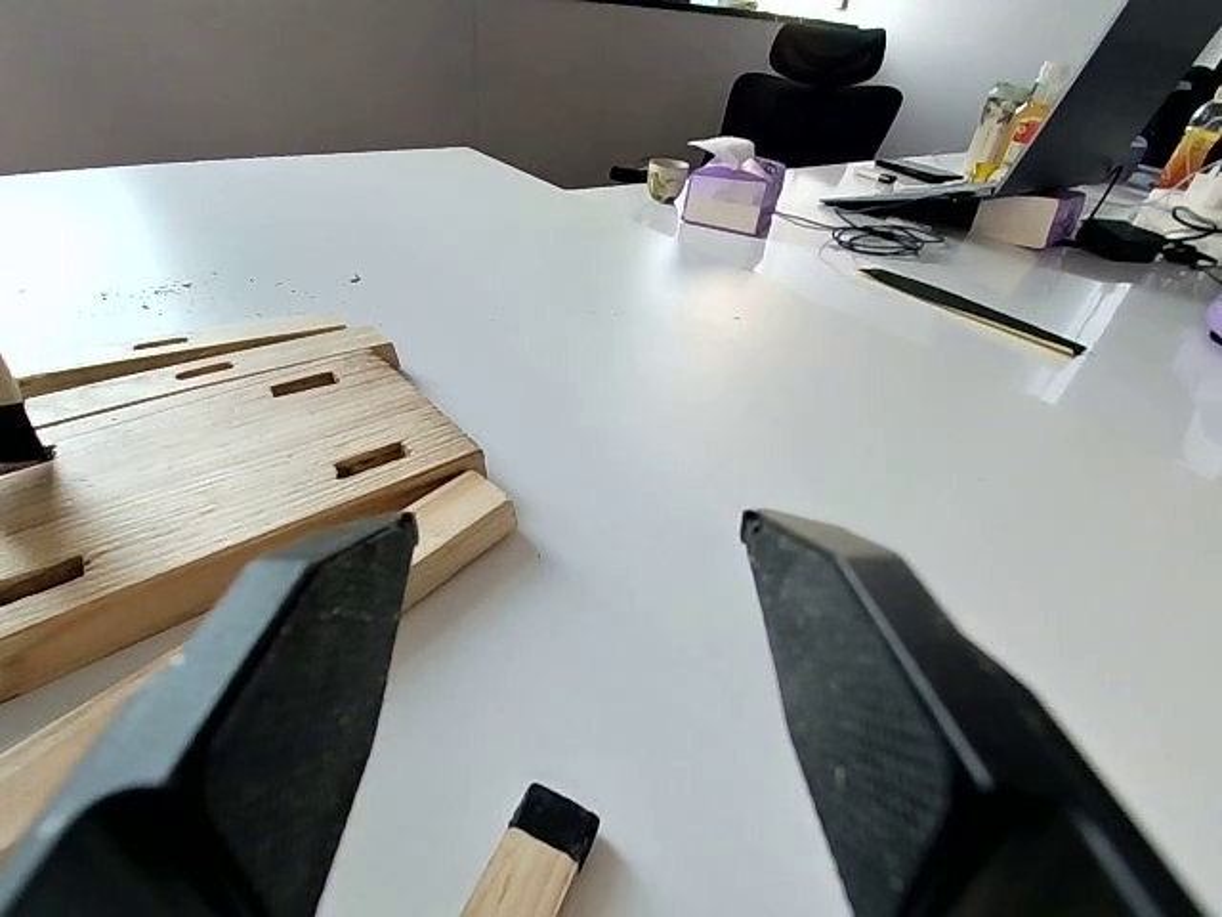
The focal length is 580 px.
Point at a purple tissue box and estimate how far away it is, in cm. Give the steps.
Pixel: (728, 199)
Opposite edges: (687, 183), (777, 201)
Size in the image = √((777 − 687)² + (201 − 183)²) = 92 px
Real size ≈ 11.1 cm
Distance from the camera = focal length × real size ÷ size in the image = 580 × 11.1 ÷ 92 = 70.0 cm
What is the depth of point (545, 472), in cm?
31.1
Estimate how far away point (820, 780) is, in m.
0.077
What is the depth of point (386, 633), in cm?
9.2
